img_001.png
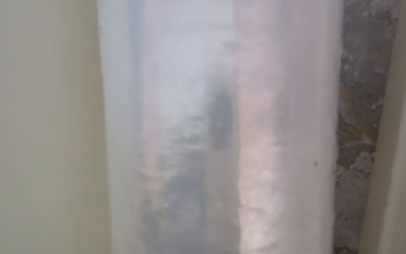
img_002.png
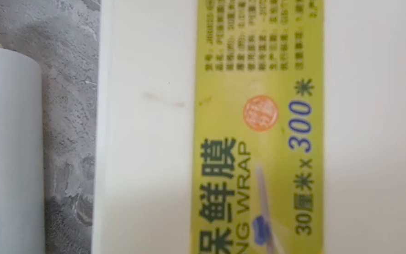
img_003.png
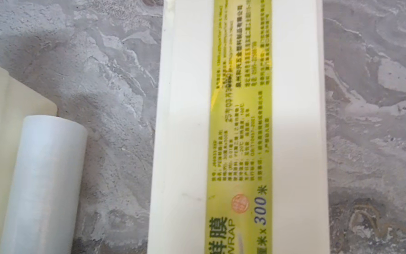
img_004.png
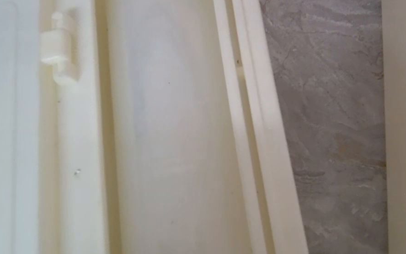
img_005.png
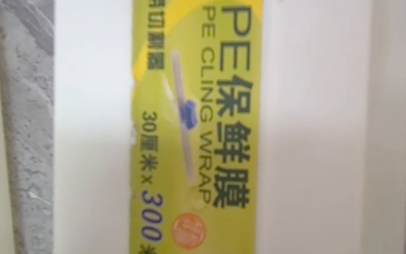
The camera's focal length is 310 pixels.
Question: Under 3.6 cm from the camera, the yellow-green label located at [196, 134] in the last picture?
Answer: No.

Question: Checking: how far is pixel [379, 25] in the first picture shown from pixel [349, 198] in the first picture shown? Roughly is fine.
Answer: 6 cm.

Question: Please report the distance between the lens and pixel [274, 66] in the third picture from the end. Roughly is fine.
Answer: 15 cm.

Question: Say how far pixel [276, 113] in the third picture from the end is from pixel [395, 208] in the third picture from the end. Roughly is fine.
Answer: 12 cm.

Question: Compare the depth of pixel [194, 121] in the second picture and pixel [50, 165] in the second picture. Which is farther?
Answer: Pixel [50, 165] in the second picture.

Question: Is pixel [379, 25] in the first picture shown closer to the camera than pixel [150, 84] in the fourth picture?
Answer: Yes.

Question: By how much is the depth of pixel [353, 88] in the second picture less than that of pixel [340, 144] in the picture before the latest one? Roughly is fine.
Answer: 11 cm.

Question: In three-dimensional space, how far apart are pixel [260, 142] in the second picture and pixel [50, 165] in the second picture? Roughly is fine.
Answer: 20 cm.

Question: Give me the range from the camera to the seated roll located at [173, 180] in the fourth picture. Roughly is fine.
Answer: 12 cm.

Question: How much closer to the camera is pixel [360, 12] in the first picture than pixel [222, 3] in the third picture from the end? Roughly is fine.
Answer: 7 cm.

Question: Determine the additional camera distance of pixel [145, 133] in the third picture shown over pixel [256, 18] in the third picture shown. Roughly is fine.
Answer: 12 cm.

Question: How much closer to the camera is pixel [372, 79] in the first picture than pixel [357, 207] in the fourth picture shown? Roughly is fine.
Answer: 6 cm.

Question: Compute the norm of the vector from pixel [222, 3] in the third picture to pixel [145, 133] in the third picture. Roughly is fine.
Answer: 14 cm.

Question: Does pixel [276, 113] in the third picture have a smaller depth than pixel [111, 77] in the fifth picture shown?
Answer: No.

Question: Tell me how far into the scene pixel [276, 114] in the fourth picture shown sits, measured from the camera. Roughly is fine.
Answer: 11 cm.

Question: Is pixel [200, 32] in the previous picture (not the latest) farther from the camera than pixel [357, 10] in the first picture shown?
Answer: Yes.

